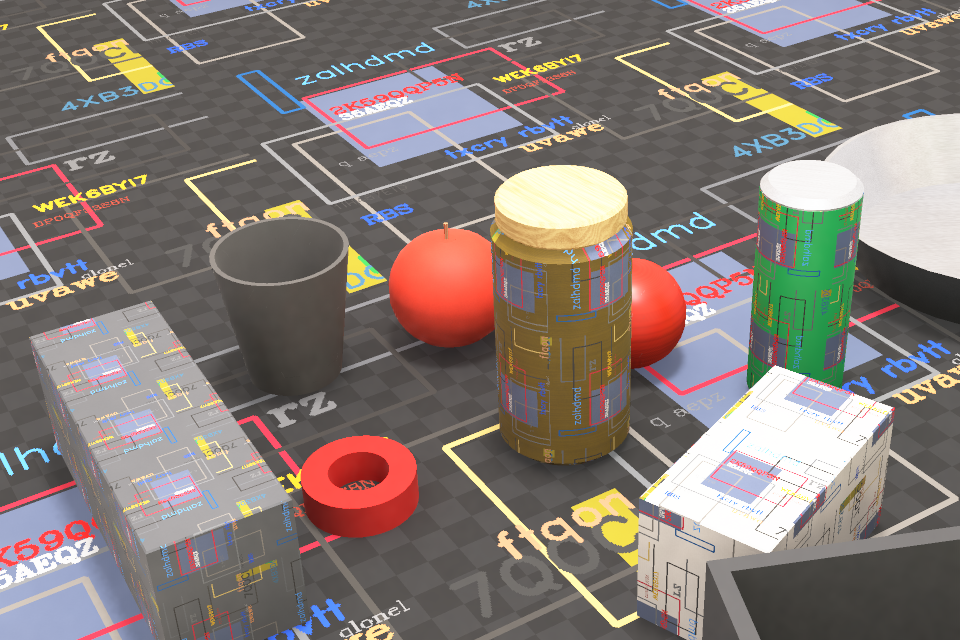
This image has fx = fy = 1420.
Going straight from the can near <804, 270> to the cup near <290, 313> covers 27.9 cm.
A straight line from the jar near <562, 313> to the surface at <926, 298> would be 27.4 cm long.
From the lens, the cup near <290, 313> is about 78.7 cm away.
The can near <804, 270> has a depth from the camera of 73.8 cm.
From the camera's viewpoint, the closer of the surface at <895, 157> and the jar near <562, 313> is the jar near <562, 313>.
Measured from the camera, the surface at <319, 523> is 72.4 cm away.
